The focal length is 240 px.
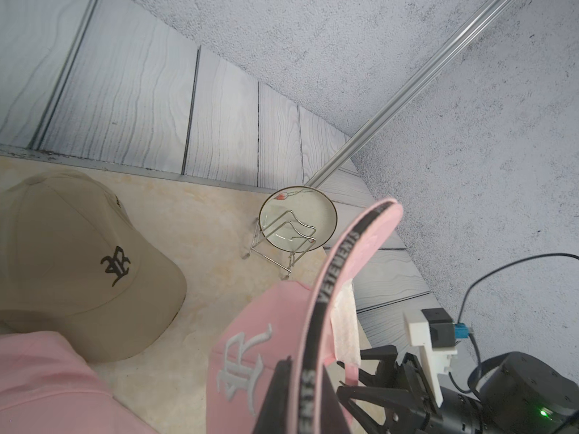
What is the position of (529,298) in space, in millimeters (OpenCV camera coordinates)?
(529, 167, 519)

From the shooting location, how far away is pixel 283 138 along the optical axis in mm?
616

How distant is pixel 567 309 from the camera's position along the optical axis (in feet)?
1.580

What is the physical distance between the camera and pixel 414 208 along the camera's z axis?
0.674m

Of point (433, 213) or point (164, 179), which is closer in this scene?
point (164, 179)

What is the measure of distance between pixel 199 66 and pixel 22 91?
0.224 metres

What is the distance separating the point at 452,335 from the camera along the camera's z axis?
9.44 inches

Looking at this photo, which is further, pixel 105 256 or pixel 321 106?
pixel 321 106

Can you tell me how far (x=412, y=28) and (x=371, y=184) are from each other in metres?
0.358

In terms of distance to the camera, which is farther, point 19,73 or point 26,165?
point 26,165

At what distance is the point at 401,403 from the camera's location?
232 mm

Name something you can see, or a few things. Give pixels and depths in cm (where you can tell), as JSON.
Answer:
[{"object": "thin black cable", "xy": [557, 255]}, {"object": "green light", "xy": [543, 413], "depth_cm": 20.6}]

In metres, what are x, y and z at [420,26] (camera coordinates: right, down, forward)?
(0.280, -0.380, 0.536)

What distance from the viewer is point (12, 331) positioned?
0.800 ft

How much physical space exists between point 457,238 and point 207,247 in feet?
1.974

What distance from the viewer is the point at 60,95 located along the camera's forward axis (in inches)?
13.29

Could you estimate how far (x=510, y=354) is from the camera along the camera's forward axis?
240 mm

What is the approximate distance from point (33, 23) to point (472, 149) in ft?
2.615
